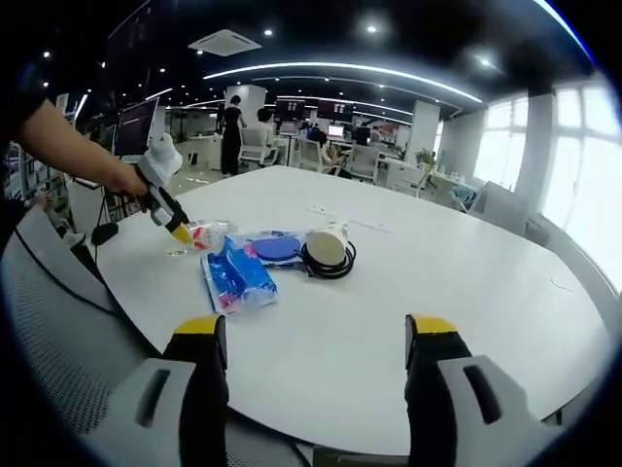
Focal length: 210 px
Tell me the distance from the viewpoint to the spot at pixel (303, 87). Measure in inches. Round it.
Approximately 199 in
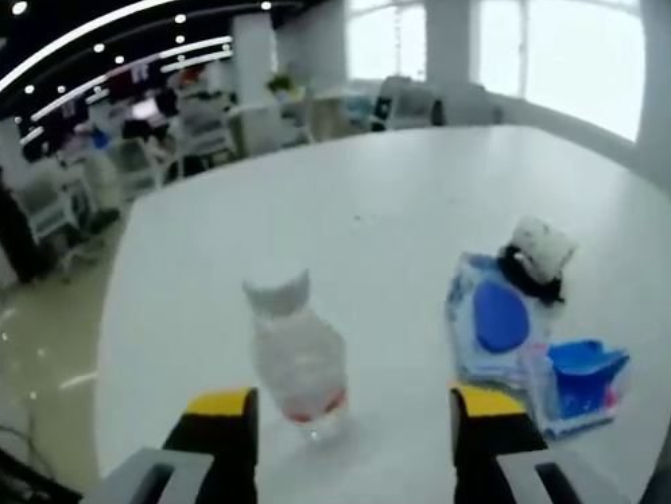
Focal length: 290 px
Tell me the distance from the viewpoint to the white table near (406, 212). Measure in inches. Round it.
Approximately 20 in
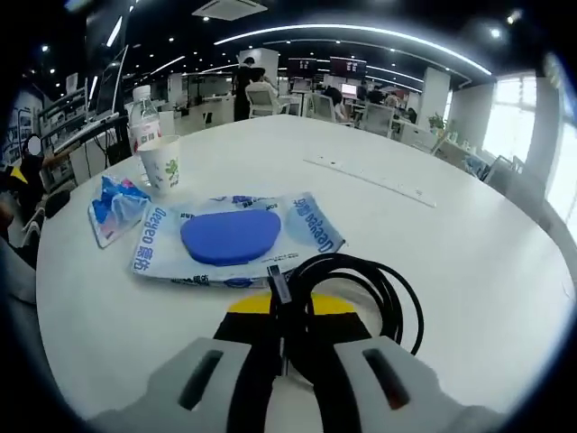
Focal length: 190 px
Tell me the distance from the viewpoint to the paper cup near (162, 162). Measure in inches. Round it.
Approximately 8 in
